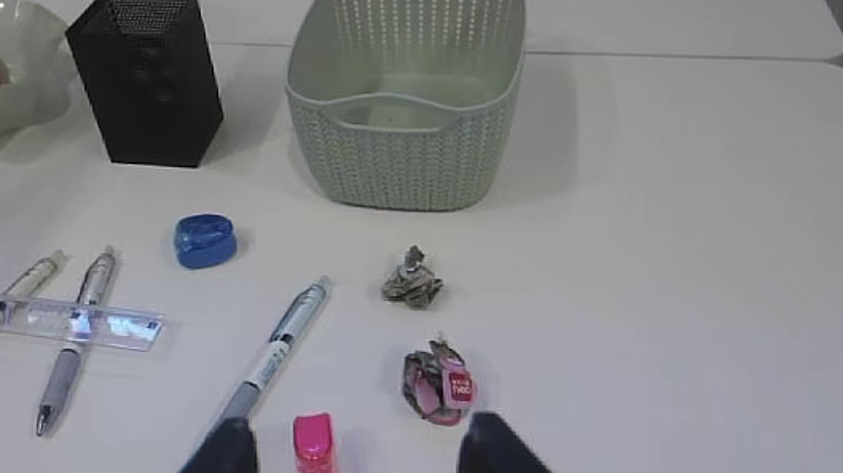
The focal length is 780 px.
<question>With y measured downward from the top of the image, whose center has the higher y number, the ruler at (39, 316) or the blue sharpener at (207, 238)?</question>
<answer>the ruler</answer>
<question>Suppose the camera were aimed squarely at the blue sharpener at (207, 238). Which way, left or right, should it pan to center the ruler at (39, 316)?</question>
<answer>left</answer>
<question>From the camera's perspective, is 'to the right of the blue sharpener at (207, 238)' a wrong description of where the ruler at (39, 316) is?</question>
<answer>yes</answer>
